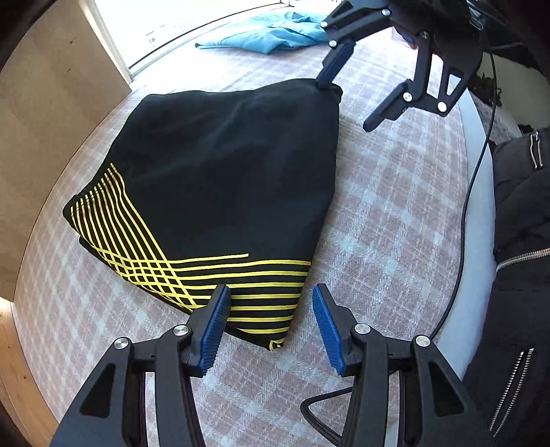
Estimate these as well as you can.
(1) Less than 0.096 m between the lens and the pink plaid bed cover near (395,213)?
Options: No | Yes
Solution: No
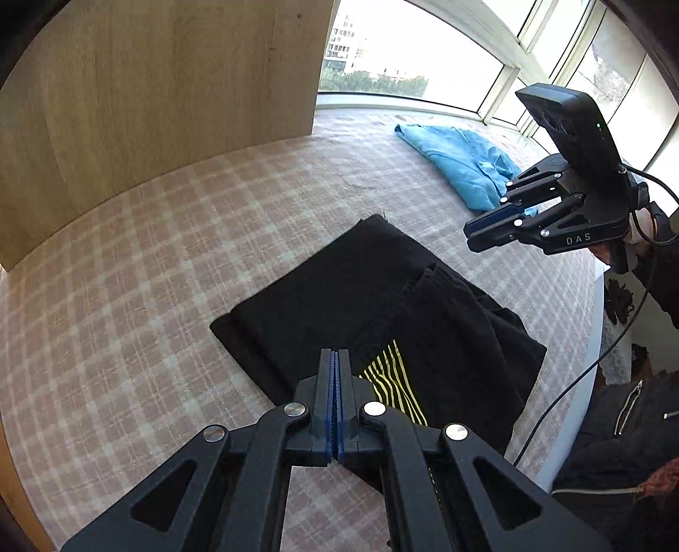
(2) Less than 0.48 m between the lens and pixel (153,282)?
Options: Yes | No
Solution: Yes
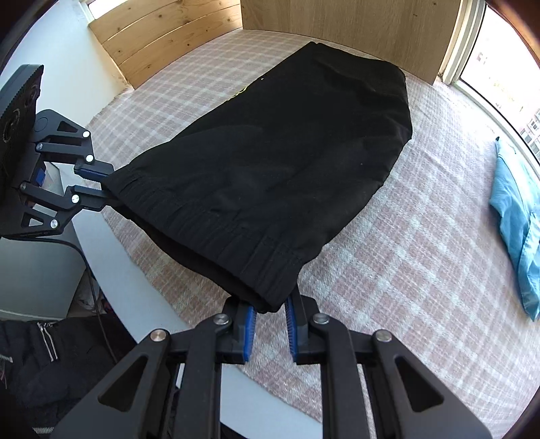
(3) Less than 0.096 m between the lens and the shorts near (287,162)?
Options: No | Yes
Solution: No
